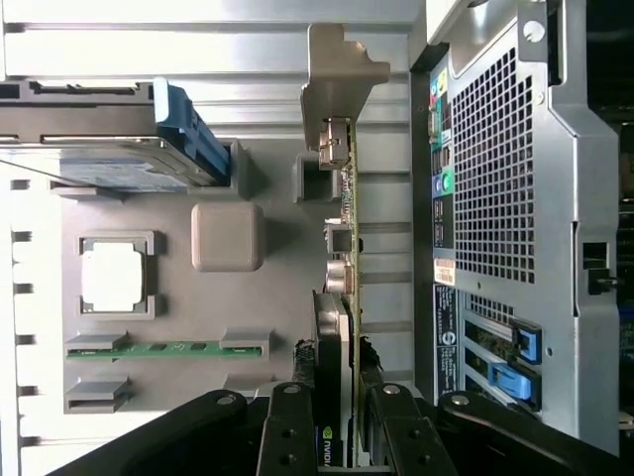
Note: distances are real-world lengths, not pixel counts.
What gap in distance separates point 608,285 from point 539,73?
0.091 m

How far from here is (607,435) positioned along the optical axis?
14.6 cm

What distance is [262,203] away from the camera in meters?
0.302

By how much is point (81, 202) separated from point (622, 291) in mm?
424

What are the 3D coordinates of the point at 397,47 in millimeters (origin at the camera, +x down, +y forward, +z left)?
(-156, 310, -65)

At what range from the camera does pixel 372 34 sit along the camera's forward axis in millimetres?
309

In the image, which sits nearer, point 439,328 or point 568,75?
point 568,75

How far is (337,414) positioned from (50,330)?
10.84 inches

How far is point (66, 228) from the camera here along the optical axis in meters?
0.294

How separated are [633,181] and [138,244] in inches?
14.91

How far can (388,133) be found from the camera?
311 millimetres

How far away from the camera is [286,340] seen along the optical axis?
30.3 cm

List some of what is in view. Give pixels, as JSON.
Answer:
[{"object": "silver bracket", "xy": [337, 79]}, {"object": "gpu", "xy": [345, 227]}]

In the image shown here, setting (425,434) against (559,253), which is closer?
(425,434)

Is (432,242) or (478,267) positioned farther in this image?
(432,242)

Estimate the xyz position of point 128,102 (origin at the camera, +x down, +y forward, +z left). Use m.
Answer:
(-0.054, 0.149, 0.073)

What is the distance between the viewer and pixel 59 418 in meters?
0.304

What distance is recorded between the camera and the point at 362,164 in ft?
1.016
